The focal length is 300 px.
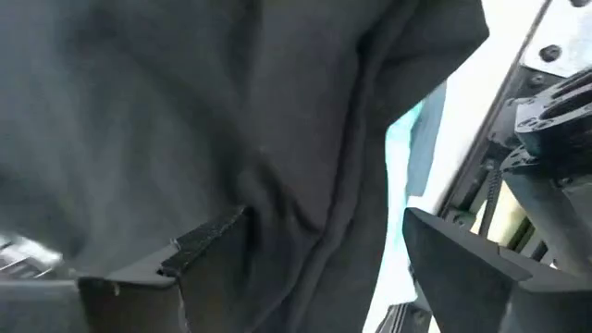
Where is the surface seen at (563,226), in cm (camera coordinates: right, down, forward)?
(8.6, 1.9, 9.6)

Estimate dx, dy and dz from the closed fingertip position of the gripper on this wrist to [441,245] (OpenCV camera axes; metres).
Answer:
(0.029, 0.003, -0.027)

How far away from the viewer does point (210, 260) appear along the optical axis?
0.231 feet

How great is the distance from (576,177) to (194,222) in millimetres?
133

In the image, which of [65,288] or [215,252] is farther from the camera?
[215,252]

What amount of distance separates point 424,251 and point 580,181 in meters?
0.044

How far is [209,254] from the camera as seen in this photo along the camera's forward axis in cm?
7.0

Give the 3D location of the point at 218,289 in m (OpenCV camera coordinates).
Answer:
(-0.020, 0.031, 0.077)

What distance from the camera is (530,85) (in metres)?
0.192

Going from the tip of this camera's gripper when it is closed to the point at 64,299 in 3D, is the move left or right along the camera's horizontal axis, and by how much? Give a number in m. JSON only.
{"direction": "left", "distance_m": 0.038}

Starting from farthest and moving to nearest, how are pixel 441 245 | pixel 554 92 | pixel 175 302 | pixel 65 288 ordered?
pixel 554 92, pixel 441 245, pixel 175 302, pixel 65 288

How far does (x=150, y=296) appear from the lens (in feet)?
0.155

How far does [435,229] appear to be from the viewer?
85 mm

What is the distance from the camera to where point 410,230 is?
10.1 centimetres

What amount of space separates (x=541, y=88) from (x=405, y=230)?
0.490ft

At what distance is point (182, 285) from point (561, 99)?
0.473 feet

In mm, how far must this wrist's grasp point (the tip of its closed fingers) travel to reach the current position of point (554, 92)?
113

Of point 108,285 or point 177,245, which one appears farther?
point 177,245

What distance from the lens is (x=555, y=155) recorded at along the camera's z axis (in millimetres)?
92

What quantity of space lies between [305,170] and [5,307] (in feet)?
0.299

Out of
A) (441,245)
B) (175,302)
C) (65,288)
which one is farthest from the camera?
(441,245)

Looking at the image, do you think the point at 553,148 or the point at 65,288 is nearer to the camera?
the point at 65,288

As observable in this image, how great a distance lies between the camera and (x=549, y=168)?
0.293 ft

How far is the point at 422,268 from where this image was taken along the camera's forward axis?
9.2cm

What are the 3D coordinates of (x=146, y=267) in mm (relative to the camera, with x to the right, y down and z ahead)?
(-31, 20, 61)

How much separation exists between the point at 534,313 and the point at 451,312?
0.026m
